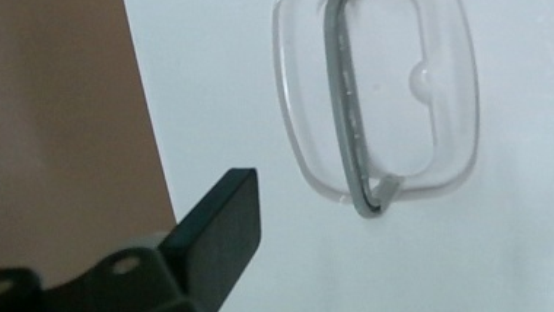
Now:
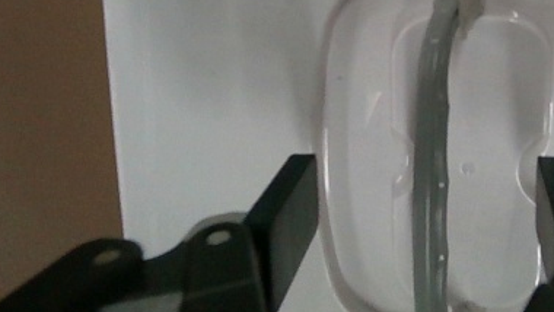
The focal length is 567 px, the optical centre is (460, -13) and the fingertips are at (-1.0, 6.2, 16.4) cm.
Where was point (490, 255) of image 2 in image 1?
[400, 141]
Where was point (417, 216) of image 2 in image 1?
[338, 126]
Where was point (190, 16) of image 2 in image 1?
[185, 18]
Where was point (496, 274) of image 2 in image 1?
[407, 152]
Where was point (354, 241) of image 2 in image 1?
[314, 148]
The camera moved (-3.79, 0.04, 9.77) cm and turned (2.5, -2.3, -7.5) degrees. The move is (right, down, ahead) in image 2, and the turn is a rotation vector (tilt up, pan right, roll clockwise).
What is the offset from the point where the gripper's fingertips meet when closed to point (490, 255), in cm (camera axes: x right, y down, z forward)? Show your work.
Same point in image 1: (400, 141)
Lens distortion: small
With the camera's turn undone = (400, 141) rotated by (-2.5, 2.3, 7.5) degrees = (401, 159)
Parallax in y = 159 - 255 = -96 px
Pixels from centre = 159 - (-13) = 172 px
Depth = (focal length · move down - pixels from centre · move ahead) / parallax = (567 · 0.04 - 172 · 9.77) / (-96) = (22.68 - 1680.44) / (-96) = -1657.76 / (-96) = 17.3 cm
Right of the camera = (x - centre x) · depth / focal length = (490 - 460) · 17.3 / 567 = 0.9 cm
Down from the camera = (y - centre y) · depth / focal length = (255 - (-13)) · 17.3 / 567 = 8.2 cm
Offset = (right, down, depth) - fingertips = (0.9, 8.2, 17.3) - (-1.0, 6.2, 16.4) = (1.9, 2.0, 0.9) cm
Between the fingers? no
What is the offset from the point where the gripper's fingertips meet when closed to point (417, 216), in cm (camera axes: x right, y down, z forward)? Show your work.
Same point in image 1: (338, 126)
Lens distortion: small
With the camera's turn undone = (338, 126) rotated by (-2.5, 2.3, 7.5) degrees = (342, 135)
Parallax in y = 135 - 216 = -81 px
Pixels from centre = 135 - (-13) = 148 px
Depth = (focal length · move down - pixels from centre · move ahead) / parallax = (567 · 0.04 - 148 · 9.77) / (-81) = (22.68 - 1445.96) / (-81) = -1423.28 / (-81) = 17.6 cm
Right of the camera = (x - centre x) · depth / focal length = (417 - 460) · 17.6 / 567 = -1.3 cm
Down from the camera = (y - centre y) · depth / focal length = (216 - (-13)) · 17.6 / 567 = 7.1 cm
Offset = (right, down, depth) - fingertips = (-1.3, 7.1, 17.6) - (-1.0, 6.2, 16.4) = (-0.3, 0.9, 1.2) cm
Between the fingers? maybe
